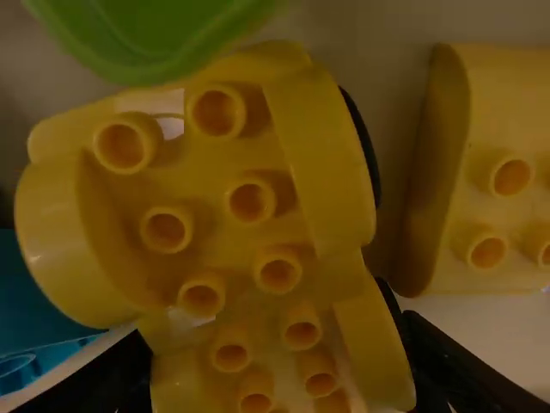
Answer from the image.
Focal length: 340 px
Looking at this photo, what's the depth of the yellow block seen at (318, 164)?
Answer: 5.2 centimetres
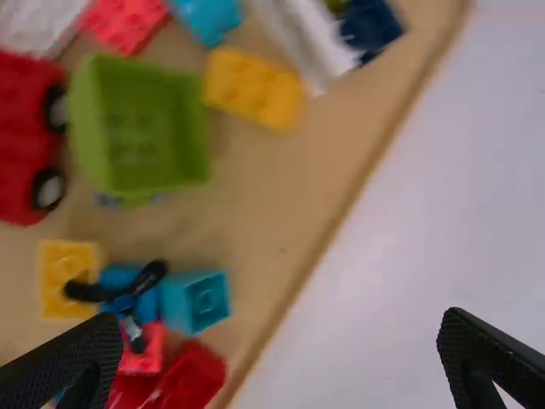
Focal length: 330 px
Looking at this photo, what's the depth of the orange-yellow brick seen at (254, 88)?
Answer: 19.0 centimetres
